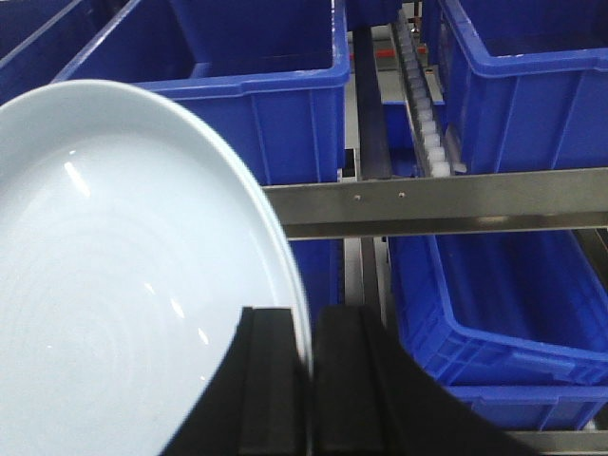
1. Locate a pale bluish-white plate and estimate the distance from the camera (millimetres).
(123,304), 150 millimeters
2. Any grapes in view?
No.
